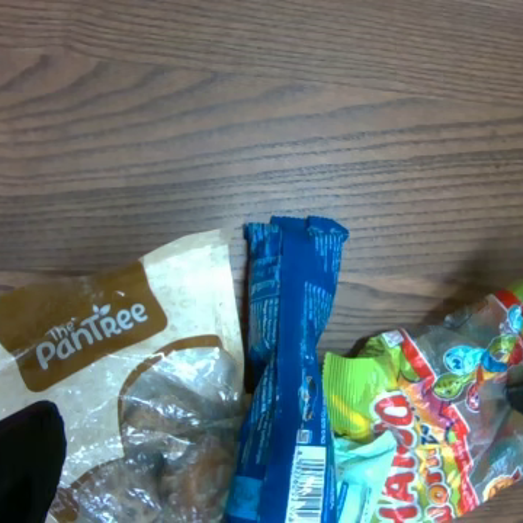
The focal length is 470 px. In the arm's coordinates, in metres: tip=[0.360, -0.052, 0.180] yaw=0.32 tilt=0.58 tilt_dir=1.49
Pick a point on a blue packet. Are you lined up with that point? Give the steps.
Blue packet: pixel (285, 471)
Spot straight below the gripper: (227, 349)
Gap right in the picture ≈ 0.023 m
Gap up in the picture ≈ -0.052 m
Picture right, in the arm's axes = (cos(yaw), sin(yaw)) = (cos(0.32), sin(0.32)) = (0.949, 0.315)
Picture up, in the arm's axes = (-sin(yaw), cos(yaw)) = (-0.315, 0.949)
Move = gap right × picture right + gap up × picture up = 0.023 × (0.949, 0.315) + (-0.052) × (-0.315, 0.949) = (0.038, -0.042) m
Goal = tip + move = (0.360, -0.052) + (0.038, -0.042) = (0.398, -0.094) m
Length of the move = √(0.038² + (-0.042)²) = 0.057 m
Lined up (within 0.02 m)? 0.057 ≥ 0.02, so no
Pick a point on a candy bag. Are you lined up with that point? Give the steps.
Candy bag: pixel (417, 390)
Spot straight below the gripper: (227, 349)
Gap right in the picture ≈ 0.105 m
Gap up in the picture ≈ -0.024 m
Picture right, in the arm's axes = (cos(yaw), sin(yaw)) = (cos(0.32), sin(0.32)) = (0.949, 0.315)
Picture up, in the arm's axes = (-sin(yaw), cos(yaw)) = (-0.315, 0.949)
Move = gap right × picture right + gap up × picture up = 0.105 × (0.949, 0.315) + (-0.024) × (-0.315, 0.949) = (0.107, 0.010) m
Goal = tip + move = (0.360, -0.052) + (0.107, 0.010) = (0.467, -0.042) m
Length of the move = √(0.107² + 0.010²) = 0.107 m
Lined up (within 0.02 m)? 0.107 ≥ 0.02, so no
